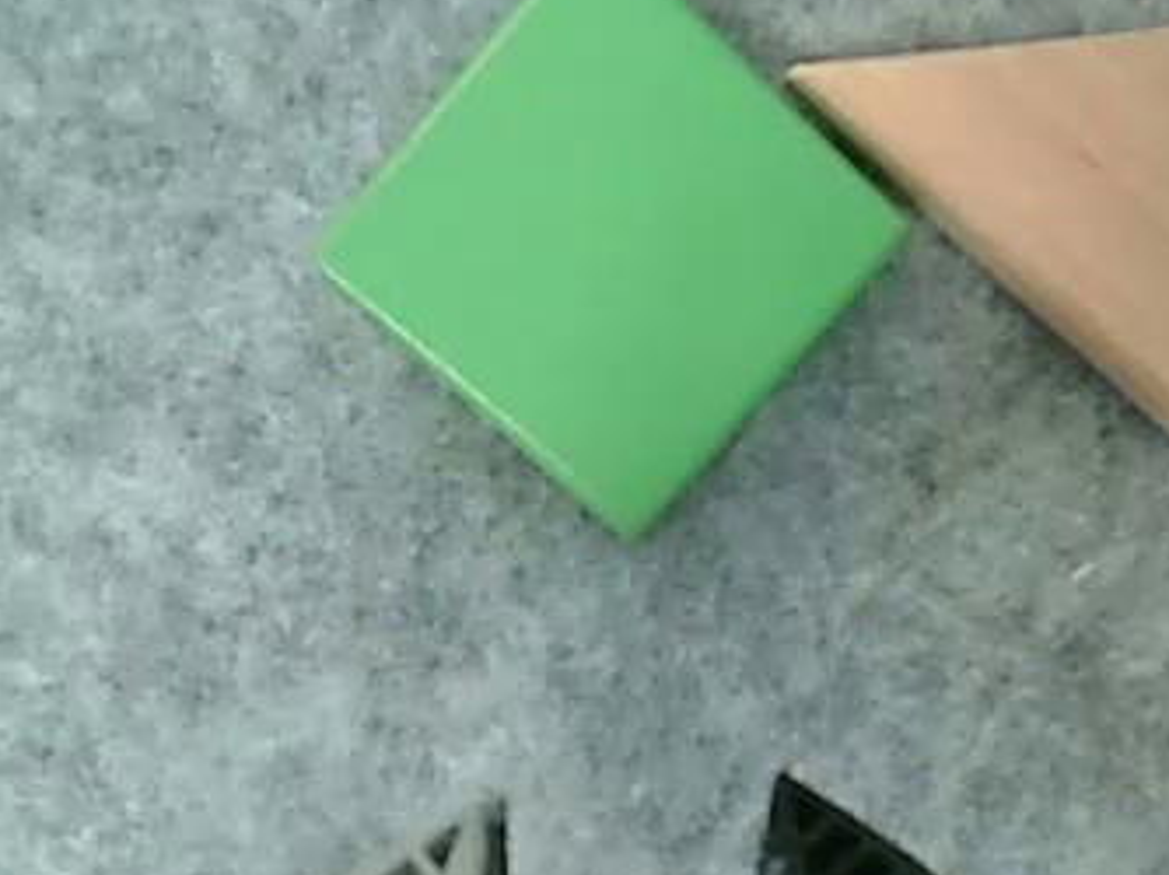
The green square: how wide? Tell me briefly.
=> The width of the green square is 3.4 cm.
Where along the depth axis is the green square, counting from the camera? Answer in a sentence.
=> Relative to the camera, the green square sits at a depth of 12.7 cm.
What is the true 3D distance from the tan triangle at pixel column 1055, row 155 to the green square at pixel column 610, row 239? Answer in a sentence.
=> The estimated distance from the green square at pixel column 610, row 239 to the tan triangle at pixel column 1055, row 155 is 3.7 cm.
